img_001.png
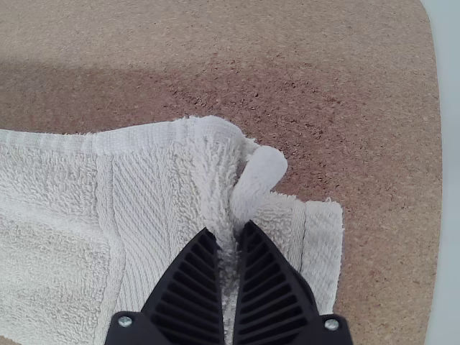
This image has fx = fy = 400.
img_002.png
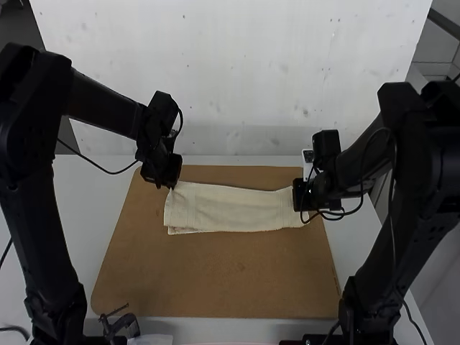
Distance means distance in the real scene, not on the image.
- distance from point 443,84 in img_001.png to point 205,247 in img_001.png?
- 14.6 centimeters
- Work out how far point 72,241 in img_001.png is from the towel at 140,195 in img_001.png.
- 4.1 centimeters
